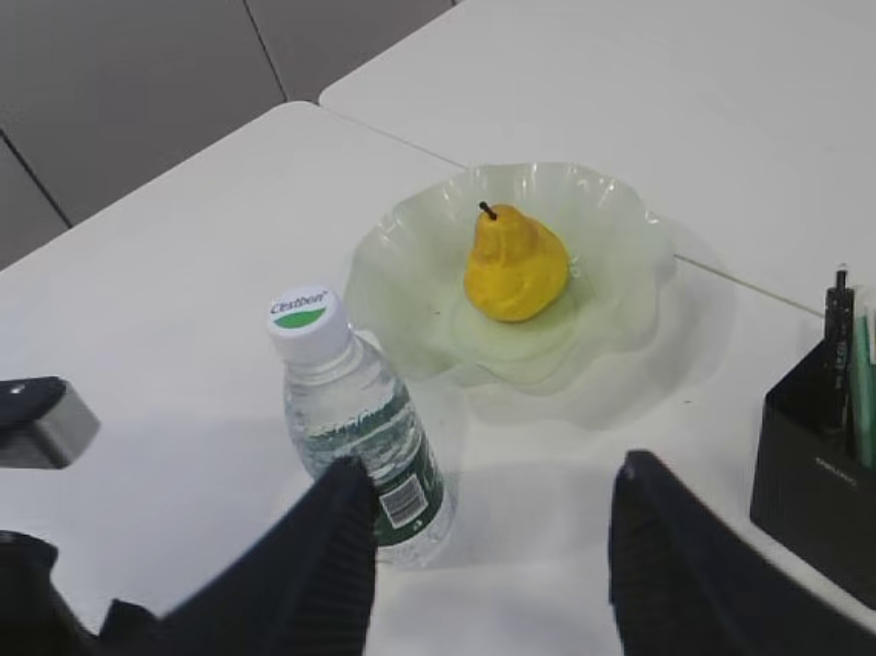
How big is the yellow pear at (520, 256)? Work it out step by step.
Actual size ~ 7.3 cm
Edges: (506, 322), (529, 217)
Size in the image = sqrt((529 - 506)**2 + (322 - 217)**2) = 107 px
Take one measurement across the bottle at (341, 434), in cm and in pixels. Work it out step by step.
Actual size ~ 5.6 cm
Edges: (299, 452), (412, 405)
Size in the image = sqrt((412 - 299)**2 + (452 - 405)**2) = 122 px
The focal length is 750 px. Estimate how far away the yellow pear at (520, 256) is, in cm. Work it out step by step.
Distance = focal length * actual size / size in the image = 750 * 7.3 / 107 = 51.2 cm
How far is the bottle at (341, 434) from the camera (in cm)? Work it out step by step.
Distance = focal length * actual size / size in the image = 750 * 5.6 / 122 = 34.4 cm
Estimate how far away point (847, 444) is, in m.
0.365
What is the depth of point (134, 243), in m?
0.701
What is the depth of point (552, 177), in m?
0.568
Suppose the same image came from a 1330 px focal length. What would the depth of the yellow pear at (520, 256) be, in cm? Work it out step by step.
Distance = focal length * actual size / size in the image = 1330 * 7.3 / 107 = 90.7 cm
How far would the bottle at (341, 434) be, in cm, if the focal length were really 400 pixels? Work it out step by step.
Distance = focal length * actual size / size in the image = 400 * 5.6 / 122 = 18.4 cm
